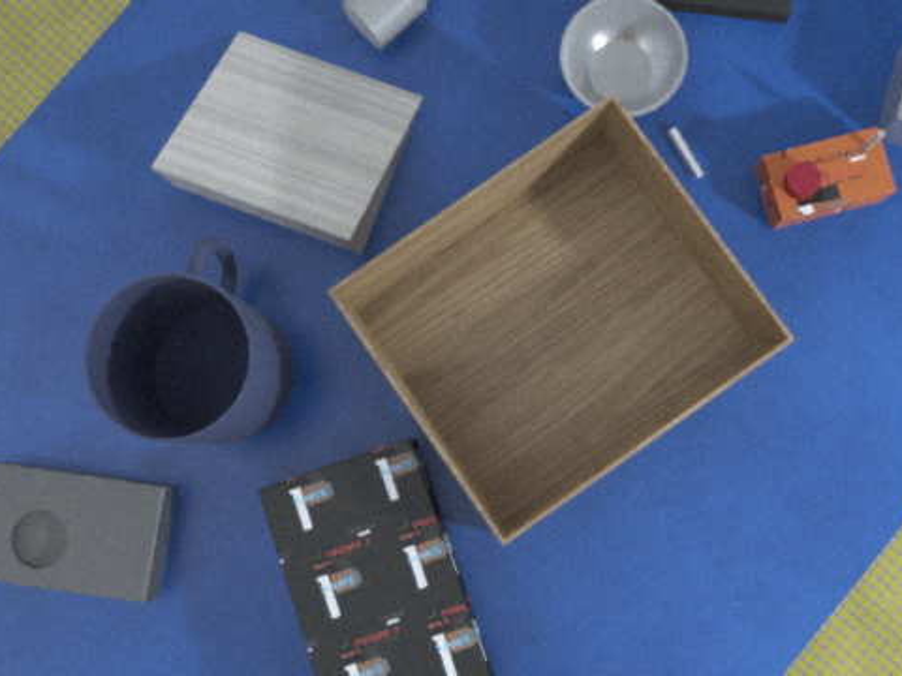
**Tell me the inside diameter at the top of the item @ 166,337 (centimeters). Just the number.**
9

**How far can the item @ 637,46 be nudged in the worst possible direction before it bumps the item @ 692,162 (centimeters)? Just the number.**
2

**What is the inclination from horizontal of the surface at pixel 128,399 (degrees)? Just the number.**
90

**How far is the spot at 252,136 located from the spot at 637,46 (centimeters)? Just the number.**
27

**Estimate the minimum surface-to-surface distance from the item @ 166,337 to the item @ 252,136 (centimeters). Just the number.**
3

